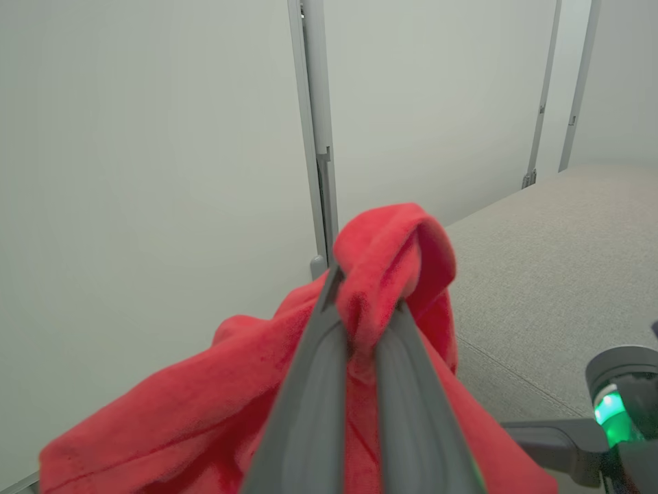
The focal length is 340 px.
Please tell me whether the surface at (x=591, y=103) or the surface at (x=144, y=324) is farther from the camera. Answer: the surface at (x=591, y=103)
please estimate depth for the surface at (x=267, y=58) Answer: 60.8 cm
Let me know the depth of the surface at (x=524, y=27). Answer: 97.1 cm
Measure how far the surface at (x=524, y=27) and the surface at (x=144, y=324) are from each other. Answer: 131.6 cm
